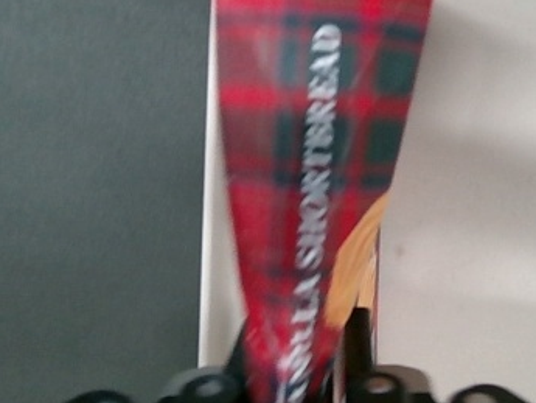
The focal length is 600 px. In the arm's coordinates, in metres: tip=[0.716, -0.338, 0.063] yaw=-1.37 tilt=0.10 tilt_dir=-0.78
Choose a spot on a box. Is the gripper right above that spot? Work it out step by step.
Box: pixel (322, 165)
Spot straight below the gripper: (304, 335)
Gap right in the image ≈ 0.003 m
Gap up in the image ≈ 0.055 m
Image right, in the arm's axes = (cos(yaw), sin(yaw)) = (cos(-1.37), sin(-1.37)) = (0.199, -0.980)
Image up, in the arm's axes = (-sin(yaw), cos(yaw)) = (0.980, 0.199)
Move = gap right * image right + gap up * image up = 0.003 * (0.199, -0.980) + 0.055 * (0.980, 0.199) = (0.054, 0.008) m
New position = tip + move = (0.716, -0.338) + (0.054, 0.008) = (0.770, -0.330) m
Length of the move = sqrt(0.054^2 + 0.008^2) = 0.055 m
Lined up (within 0.02 m)? 0.055 >= 0.02, so no
